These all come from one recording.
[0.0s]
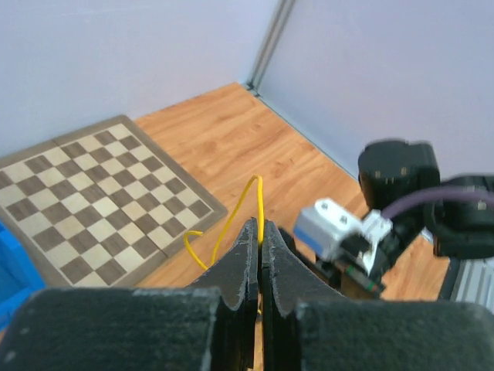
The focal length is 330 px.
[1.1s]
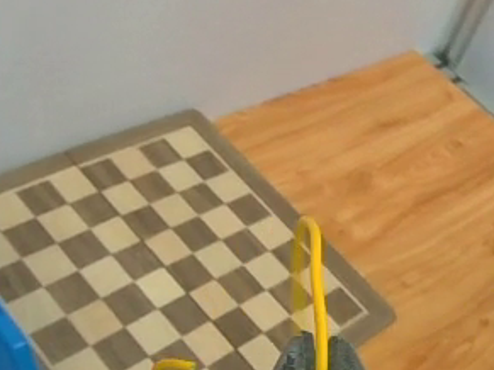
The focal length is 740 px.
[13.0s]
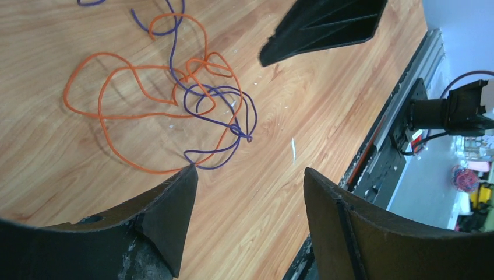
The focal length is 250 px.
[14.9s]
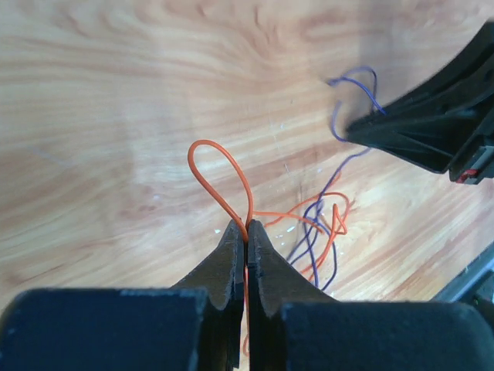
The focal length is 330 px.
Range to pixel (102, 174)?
approximately 18.1 cm
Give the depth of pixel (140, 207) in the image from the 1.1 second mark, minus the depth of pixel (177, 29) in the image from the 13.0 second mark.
41.8 cm
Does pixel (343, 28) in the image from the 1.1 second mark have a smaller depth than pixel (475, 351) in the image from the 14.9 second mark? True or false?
false
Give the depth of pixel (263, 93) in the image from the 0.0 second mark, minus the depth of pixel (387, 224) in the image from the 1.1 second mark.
25.6 cm
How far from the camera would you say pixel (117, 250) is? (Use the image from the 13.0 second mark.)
approximately 6.0 cm
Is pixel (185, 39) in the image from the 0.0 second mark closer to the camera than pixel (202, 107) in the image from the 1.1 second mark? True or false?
true
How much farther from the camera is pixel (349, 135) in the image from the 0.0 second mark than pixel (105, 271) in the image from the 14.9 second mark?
68.4 cm
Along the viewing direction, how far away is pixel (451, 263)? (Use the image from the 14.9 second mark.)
approximately 48.5 cm
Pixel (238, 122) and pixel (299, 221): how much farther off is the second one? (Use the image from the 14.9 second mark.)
approximately 5.3 cm
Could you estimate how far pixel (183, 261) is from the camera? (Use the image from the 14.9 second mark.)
approximately 22.0 cm
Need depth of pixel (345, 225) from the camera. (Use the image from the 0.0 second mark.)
approximately 25.6 cm
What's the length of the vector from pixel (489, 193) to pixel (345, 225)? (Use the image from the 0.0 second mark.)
approximately 17.2 cm
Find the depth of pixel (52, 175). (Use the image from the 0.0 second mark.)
approximately 53.4 cm
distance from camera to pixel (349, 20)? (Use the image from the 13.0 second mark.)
approximately 16.1 cm
